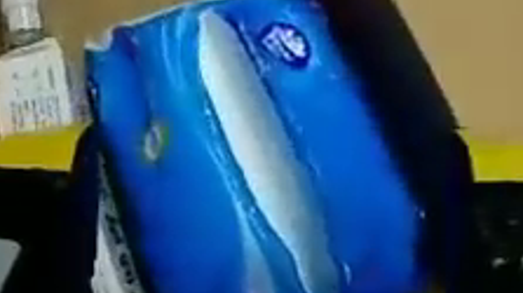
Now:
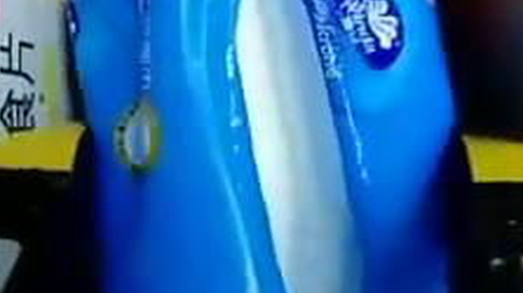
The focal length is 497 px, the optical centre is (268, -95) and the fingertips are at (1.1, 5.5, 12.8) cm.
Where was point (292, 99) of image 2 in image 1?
[246, 96]
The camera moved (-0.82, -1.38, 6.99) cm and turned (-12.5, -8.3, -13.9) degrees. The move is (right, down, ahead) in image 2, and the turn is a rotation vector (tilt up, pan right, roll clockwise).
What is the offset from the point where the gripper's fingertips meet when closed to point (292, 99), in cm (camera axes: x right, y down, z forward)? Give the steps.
Same point in image 1: (246, 96)
Lens distortion: large, but it mostly cancels out here
With the camera's turn undone = (246, 96) rotated by (12.5, 8.3, 13.9) degrees = (287, -22)
Shift in y = -22 - 99 = -121 px
Pixels from centre = -22 - (-95) = 73 px
Depth = (focal length * move down - pixels from centre * move ahead) / shift = (497 * (-1.38) - 73 * 6.99) / (-121) = (-685.86 - 510.27) / (-121) = -1196.13 / (-121) = 9.9 cm
Right of the camera ~ 0.5 cm
Down from the camera ~ 4.1 cm
Offset = (right, down, depth) - fingertips = (0.5, 4.1, 9.9) - (1.1, 5.5, 12.8) = (-0.6, -1.4, -2.9) cm
Between the fingers? maybe
